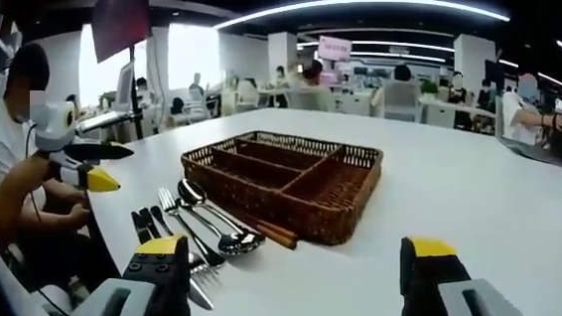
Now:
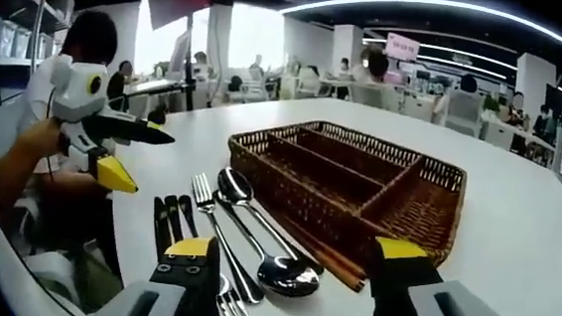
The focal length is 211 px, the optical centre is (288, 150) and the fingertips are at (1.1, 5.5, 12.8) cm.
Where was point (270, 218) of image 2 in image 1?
[222, 210]
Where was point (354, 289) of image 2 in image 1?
[290, 247]
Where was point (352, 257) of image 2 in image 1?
[285, 226]
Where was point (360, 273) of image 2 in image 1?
[293, 236]
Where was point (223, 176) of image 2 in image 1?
[182, 186]
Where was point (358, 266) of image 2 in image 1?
[290, 231]
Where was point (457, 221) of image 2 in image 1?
[367, 189]
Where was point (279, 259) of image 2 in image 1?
[232, 235]
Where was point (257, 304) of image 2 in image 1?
[221, 266]
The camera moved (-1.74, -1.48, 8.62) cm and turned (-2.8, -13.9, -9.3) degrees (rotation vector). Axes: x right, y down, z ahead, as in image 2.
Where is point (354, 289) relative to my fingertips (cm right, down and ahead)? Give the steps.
Same point in image 1: (290, 247)
Lens distortion: too large to triangulate
Estimated depth ≈ 15.3 cm
Right of the camera ≈ 6.0 cm
Down from the camera ≈ 12.5 cm
Offset = (right, down, depth) - fingertips = (6.0, 12.5, 15.3) - (1.1, 5.5, 12.8) = (4.9, 7.0, 2.5) cm
If I closed now, would that point be between the fingertips? no
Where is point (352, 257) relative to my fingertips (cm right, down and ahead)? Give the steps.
Same point in image 1: (285, 226)
Lens distortion: too large to triangulate
Estimated depth ≈ 18.2 cm
Right of the camera ≈ 6.3 cm
Down from the camera ≈ 10.6 cm
Offset = (right, down, depth) - fingertips = (6.3, 10.6, 18.2) - (1.1, 5.5, 12.8) = (5.2, 5.1, 5.4) cm
If I closed now, would that point be between the fingertips? no
